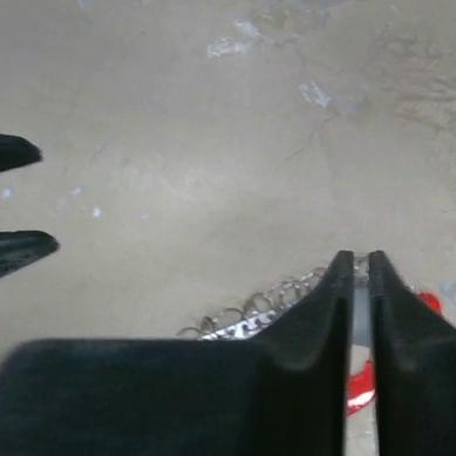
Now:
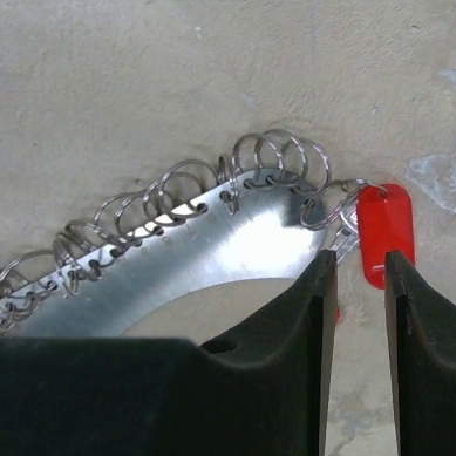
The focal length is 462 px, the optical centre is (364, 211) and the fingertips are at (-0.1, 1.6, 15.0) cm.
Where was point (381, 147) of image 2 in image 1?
[425, 273]
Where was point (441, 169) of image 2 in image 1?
out of view
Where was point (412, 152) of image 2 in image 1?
[441, 278]
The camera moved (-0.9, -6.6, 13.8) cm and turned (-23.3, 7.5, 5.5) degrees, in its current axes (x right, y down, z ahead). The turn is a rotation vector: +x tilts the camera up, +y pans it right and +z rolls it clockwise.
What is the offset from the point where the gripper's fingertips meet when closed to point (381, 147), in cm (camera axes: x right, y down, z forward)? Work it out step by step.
In image 1: (425, 273)
Lens distortion: small
With the camera's turn undone = (425, 273) rotated by (23.3, -7.5, -5.5) degrees = (361, 78)
Shift in y = 78 - 147 = -69 px
Pixels from centre = 78 - 211 = -133 px
Depth = (focal length × move down - pixels from centre × move ahead) / shift = (462 × (-6.6) - (-133) × 13.8) / (-69) = (-3049.2 - (-1835.4)) / (-69) = -1213.8 / (-69) = 17.6 cm
Right of the camera = (x - centre x) × depth / focal length = (381 - 364) × 17.6 / 462 = 0.6 cm
Down from the camera = (y - centre y) × depth / focal length = (147 - 211) × 17.6 / 462 = -2.4 cm
From the fingertips = (right, down, depth) - fingertips = (0.6, -2.4, 17.6) - (-0.1, 1.6, 15.0) = (0.7, -4.0, 2.6) cm
Is that point where the fingertips would close? no
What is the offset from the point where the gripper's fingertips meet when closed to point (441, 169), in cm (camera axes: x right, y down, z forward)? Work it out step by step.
In image 1: out of view, so can't triangulate
Depth by eye ≈ 18.2 cm
Right of the camera = (x - centre x) × depth / focal length = (441 - 364) × 18.2 / 462 = 3.0 cm
Down from the camera = (y - centre y) × depth / focal length = (169 - 211) × 18.2 / 462 = -1.7 cm
From the fingertips = (right, down, depth) - fingertips = (3.0, -1.7, 18.2) - (-0.1, 1.6, 15.0) = (3.1, -3.3, 3.2) cm
Is that point where the fingertips would close? no
